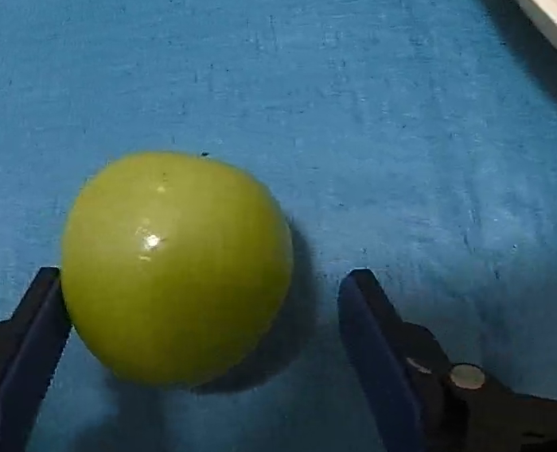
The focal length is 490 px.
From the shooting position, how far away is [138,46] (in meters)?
0.164

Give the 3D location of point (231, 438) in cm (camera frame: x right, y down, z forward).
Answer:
(-1.1, 6.0, 12.7)

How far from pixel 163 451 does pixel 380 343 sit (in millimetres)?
75

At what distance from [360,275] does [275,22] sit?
0.094 metres

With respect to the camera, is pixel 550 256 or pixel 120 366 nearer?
pixel 120 366

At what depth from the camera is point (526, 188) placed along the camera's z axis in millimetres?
129

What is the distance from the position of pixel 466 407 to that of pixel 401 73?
0.105 m

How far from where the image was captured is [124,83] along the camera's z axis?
0.161 m

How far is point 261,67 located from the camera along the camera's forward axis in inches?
6.03

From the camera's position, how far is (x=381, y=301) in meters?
0.103

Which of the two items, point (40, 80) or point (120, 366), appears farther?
point (40, 80)

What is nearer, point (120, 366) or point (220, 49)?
point (120, 366)

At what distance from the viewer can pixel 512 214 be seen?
0.422 feet

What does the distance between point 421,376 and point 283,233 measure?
0.048 meters

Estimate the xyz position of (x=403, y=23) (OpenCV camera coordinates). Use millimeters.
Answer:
(43, -65, 149)

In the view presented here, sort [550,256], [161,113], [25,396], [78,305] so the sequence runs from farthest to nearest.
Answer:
1. [161,113]
2. [550,256]
3. [78,305]
4. [25,396]

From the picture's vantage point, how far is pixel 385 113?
142mm

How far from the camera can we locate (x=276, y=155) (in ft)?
0.476

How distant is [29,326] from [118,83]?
0.341 feet

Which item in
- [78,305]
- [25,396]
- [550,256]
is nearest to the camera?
[25,396]

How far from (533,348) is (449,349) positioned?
25 millimetres

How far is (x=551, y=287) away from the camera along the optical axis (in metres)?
0.122

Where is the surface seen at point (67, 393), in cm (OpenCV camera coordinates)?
(-6.3, 5.5, 13.6)
